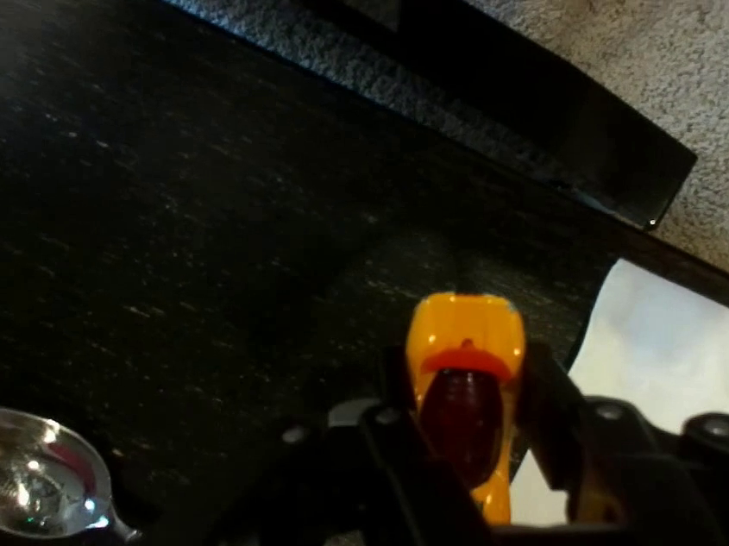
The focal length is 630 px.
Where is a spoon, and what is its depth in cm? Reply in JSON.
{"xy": [9, 462], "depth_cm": 21.8}
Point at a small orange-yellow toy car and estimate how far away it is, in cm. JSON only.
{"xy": [466, 339], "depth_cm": 15.7}
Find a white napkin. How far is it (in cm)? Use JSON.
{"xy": [676, 356], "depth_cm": 23.4}
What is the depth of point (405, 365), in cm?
15.7
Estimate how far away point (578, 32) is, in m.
0.641
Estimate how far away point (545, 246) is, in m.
0.236
